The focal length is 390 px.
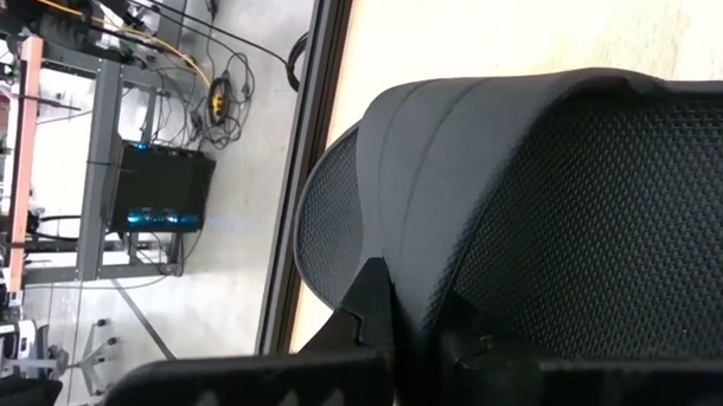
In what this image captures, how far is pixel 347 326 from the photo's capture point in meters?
0.067

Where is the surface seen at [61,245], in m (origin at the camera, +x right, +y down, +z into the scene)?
(-1.779, 0.253, 2.246)

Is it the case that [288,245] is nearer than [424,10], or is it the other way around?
[424,10]

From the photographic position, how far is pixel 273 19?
6.225ft

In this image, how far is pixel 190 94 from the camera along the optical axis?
7.879 ft

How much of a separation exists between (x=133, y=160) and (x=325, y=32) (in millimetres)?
2027

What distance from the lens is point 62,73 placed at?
6.570 ft

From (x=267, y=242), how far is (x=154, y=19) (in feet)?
5.896

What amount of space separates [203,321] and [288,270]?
2232 mm

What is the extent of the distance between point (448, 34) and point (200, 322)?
2.425 metres

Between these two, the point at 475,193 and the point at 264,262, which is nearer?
the point at 475,193

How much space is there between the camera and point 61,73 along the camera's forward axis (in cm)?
200.0

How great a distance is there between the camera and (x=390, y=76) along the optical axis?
0.795 feet

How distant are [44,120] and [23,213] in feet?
1.685

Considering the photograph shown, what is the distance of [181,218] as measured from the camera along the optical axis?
2200 millimetres

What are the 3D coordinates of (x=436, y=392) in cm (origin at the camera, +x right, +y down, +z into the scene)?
(1.4, 3.6, 7.1)

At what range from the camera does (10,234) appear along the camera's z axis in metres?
1.848

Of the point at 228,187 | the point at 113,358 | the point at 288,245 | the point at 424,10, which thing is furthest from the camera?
the point at 113,358

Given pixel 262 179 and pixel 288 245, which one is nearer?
pixel 288 245

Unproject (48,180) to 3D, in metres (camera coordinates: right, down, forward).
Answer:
(-1.781, -0.127, 2.159)

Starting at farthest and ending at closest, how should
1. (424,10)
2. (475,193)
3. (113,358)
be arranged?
(113,358) → (424,10) → (475,193)

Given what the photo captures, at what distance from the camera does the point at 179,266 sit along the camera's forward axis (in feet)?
8.194

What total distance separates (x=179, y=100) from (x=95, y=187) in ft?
2.367
